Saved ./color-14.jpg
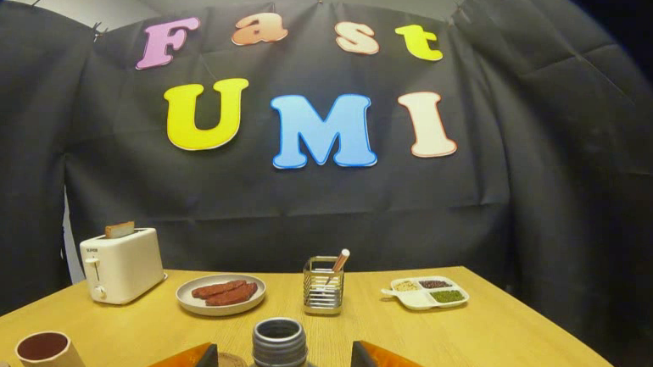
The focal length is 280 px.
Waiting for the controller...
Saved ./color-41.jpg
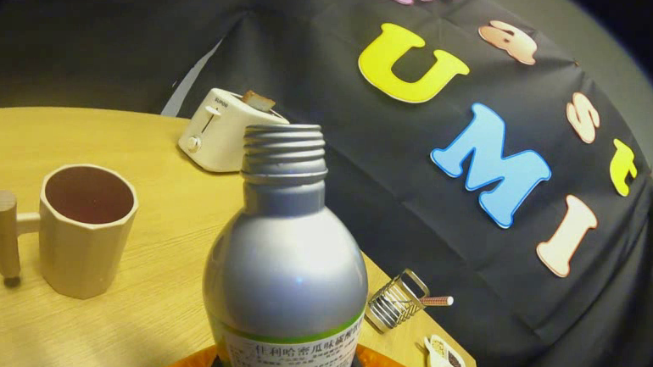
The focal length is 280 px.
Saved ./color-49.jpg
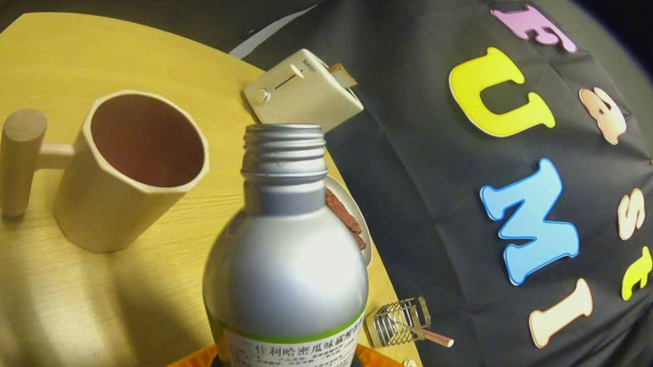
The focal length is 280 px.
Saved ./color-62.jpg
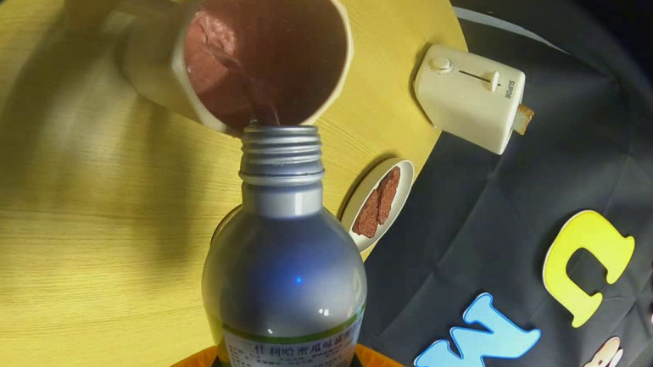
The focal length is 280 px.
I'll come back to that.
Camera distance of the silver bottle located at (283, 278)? Roughly 7.4 cm from the viewpoint.
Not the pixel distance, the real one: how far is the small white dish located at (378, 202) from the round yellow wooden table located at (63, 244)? I get 46.9 cm.
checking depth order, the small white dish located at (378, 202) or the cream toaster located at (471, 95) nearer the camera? The cream toaster is the nearer one.
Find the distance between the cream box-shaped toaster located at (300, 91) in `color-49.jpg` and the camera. Around 47.5 cm.
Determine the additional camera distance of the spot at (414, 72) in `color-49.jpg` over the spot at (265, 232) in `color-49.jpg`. Roughly 68.6 cm.
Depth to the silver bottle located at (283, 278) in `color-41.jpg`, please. Looks like 7.3 cm.
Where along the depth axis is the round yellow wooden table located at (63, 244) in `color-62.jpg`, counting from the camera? Approximately 14.6 cm.
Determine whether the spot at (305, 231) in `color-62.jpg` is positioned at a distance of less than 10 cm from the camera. Yes
